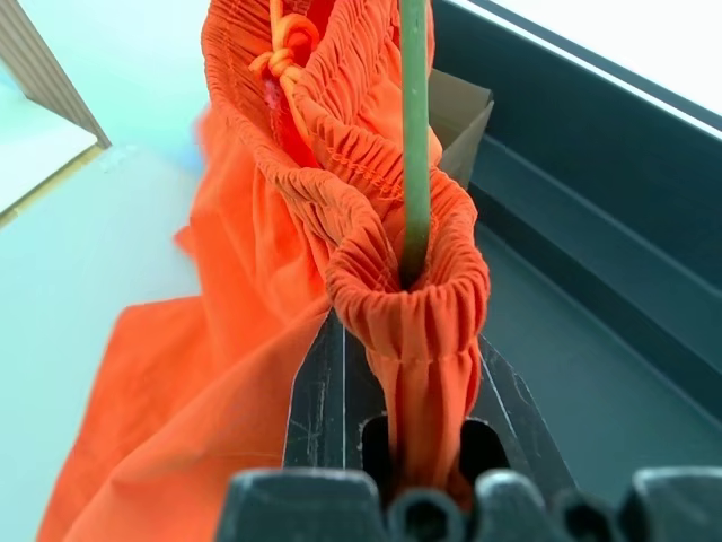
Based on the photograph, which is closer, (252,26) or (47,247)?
(252,26)

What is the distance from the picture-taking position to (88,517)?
0.18m

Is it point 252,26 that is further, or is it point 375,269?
point 252,26

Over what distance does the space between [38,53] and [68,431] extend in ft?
1.38

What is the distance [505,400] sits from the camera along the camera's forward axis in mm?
64

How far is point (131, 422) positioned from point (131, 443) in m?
0.01

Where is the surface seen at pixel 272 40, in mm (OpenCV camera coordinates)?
(-25, -69, 136)

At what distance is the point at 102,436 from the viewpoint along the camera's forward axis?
301 millimetres

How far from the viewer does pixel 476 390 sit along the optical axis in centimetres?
6.3

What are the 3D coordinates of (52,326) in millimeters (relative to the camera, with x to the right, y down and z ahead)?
(-244, 49, 359)

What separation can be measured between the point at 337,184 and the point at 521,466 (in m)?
0.05

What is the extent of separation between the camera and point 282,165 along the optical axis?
0.309 ft

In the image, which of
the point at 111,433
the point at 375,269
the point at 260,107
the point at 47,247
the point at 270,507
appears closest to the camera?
the point at 270,507

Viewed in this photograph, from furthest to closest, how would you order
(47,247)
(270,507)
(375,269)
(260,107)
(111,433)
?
(47,247) → (111,433) → (260,107) → (375,269) → (270,507)

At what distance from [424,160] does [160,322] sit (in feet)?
1.08

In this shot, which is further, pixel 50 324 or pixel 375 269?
pixel 50 324

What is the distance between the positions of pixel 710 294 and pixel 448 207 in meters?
0.95

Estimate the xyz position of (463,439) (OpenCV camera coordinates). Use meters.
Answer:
(0.016, 0.025, 0.063)

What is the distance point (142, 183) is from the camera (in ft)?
1.48

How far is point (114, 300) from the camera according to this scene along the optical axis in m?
0.37

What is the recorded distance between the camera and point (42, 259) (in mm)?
400

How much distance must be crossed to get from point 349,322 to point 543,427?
0.100 feet

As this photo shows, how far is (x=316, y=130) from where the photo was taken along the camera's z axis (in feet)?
0.31
